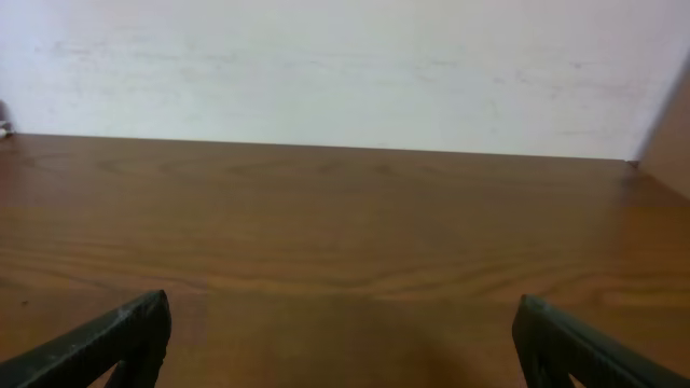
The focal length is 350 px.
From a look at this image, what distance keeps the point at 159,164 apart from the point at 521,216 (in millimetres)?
522

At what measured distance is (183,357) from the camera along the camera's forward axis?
0.263 meters

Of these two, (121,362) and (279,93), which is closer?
(121,362)

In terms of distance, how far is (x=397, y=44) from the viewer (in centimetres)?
53.4

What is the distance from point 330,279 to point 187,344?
0.439ft

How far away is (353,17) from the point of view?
0.516 meters

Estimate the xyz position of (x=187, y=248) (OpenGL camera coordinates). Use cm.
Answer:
(-16.4, -5.9, -36.9)

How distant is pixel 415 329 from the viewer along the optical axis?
294 millimetres

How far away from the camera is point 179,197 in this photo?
0.452 meters

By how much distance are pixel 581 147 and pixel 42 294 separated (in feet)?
2.538

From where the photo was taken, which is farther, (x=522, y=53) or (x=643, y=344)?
(x=522, y=53)

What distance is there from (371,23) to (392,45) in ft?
0.153

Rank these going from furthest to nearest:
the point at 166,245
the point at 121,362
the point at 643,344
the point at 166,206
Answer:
the point at 166,206 → the point at 166,245 → the point at 643,344 → the point at 121,362

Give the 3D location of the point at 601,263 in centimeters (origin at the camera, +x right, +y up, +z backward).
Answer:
(28.3, -7.8, -37.8)

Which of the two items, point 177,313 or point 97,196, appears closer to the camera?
point 177,313

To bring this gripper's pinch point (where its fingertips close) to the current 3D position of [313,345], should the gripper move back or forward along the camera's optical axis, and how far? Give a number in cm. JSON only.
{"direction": "forward", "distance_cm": 18.2}

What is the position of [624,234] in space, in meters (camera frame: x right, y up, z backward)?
(0.350, -0.052, -0.429)

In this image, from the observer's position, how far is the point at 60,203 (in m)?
0.430

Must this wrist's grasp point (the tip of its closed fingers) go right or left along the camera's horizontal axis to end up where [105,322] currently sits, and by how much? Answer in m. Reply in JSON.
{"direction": "left", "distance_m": 0.049}

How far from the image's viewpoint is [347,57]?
544 millimetres

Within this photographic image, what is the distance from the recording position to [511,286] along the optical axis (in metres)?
0.342

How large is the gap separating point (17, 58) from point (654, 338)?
2.896ft

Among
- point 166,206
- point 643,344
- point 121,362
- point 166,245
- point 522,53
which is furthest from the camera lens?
point 522,53

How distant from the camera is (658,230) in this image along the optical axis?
1.442 feet

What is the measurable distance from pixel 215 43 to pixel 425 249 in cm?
43.5

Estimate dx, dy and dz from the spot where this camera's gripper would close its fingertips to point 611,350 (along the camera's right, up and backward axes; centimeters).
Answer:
(5.0, 0.5, 3.0)

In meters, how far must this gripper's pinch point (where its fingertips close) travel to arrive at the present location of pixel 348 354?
0.199
